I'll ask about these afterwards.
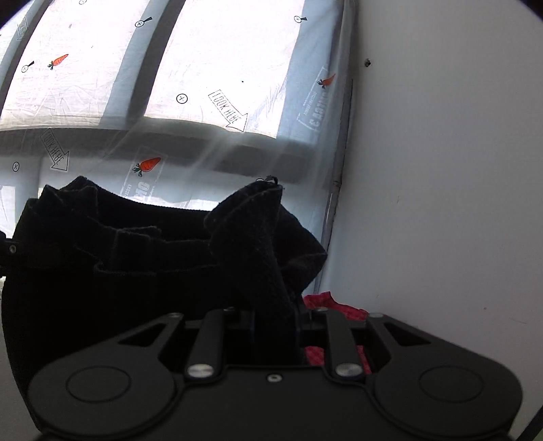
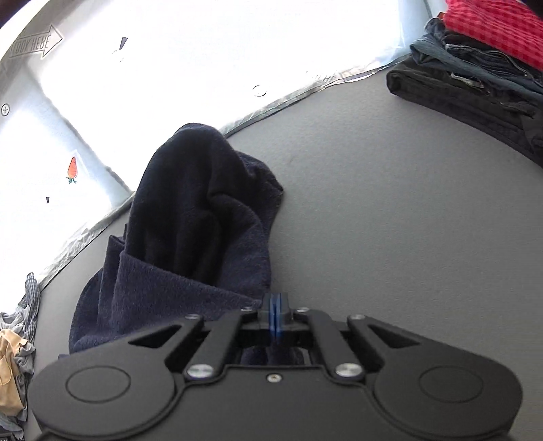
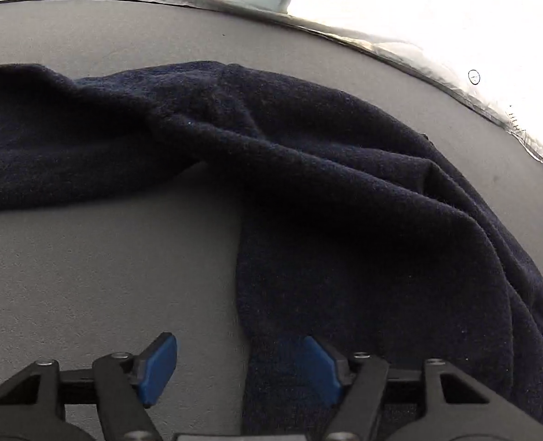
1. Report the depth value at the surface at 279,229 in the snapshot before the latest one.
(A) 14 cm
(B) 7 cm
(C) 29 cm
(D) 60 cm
C
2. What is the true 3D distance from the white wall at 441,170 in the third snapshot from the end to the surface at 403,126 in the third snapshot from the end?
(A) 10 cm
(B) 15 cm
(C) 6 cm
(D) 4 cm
B
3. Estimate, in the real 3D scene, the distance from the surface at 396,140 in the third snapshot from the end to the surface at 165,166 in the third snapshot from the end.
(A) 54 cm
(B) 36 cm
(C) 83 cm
A
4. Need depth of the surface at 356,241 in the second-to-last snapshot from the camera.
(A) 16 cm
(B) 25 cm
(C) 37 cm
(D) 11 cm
B
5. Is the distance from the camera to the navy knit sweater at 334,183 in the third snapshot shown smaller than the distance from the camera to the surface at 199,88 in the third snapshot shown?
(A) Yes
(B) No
A
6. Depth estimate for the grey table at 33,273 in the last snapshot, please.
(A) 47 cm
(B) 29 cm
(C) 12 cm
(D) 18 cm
D
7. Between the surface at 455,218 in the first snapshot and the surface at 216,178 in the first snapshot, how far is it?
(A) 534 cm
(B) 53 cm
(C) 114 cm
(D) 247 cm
B
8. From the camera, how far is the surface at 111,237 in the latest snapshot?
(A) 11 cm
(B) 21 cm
B
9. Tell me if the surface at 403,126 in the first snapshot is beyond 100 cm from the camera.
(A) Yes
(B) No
B
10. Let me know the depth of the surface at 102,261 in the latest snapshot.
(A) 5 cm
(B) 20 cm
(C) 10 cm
B
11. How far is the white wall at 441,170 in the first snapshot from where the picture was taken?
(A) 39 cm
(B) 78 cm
A
